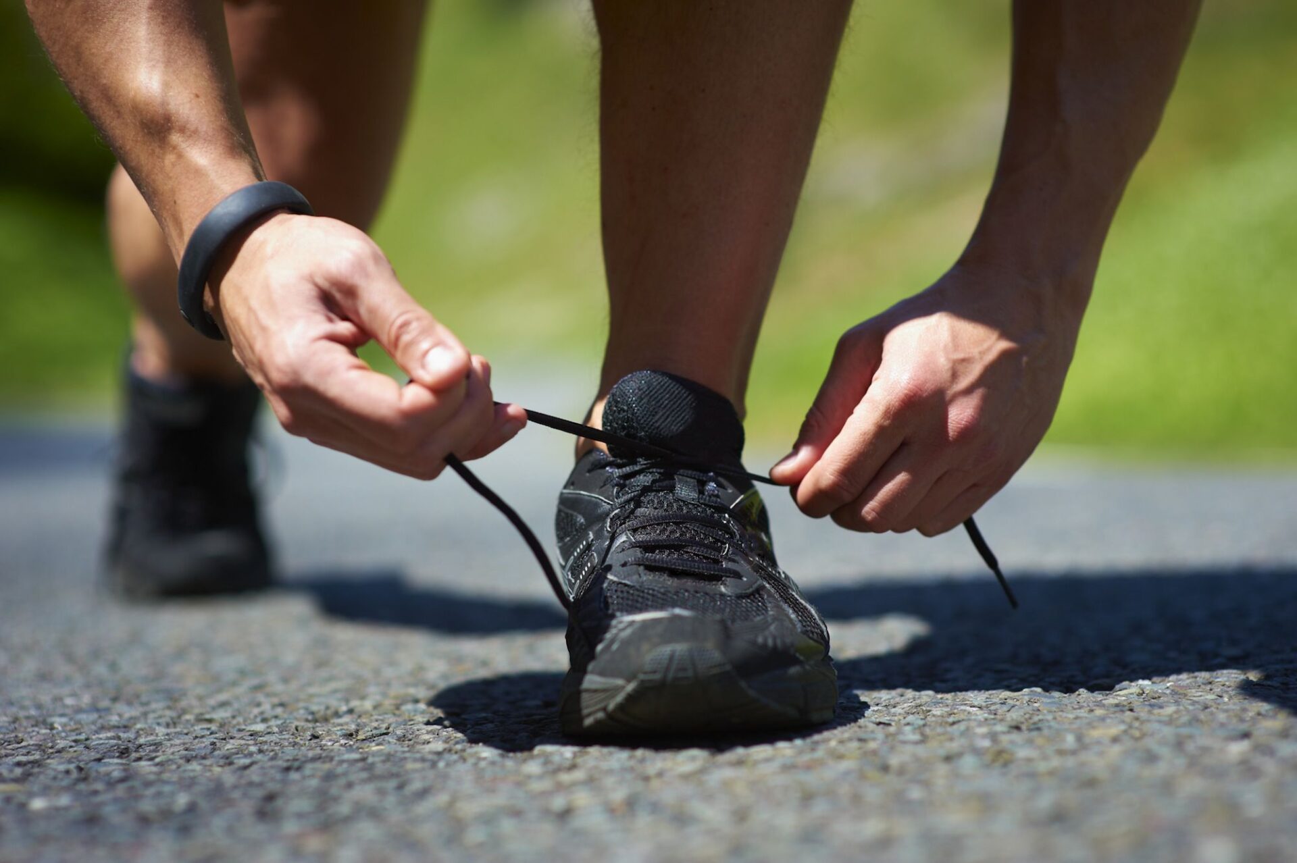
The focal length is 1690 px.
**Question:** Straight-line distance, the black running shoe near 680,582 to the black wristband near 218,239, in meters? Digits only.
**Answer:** 0.227

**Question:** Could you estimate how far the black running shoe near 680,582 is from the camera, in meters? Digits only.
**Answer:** 0.692

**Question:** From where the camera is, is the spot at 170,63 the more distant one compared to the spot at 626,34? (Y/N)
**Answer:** N

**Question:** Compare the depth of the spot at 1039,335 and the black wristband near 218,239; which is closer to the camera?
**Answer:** black wristband near 218,239

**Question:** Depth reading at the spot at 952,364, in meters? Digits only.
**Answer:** 0.719

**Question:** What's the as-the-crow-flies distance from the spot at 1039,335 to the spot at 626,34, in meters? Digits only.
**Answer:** 0.240

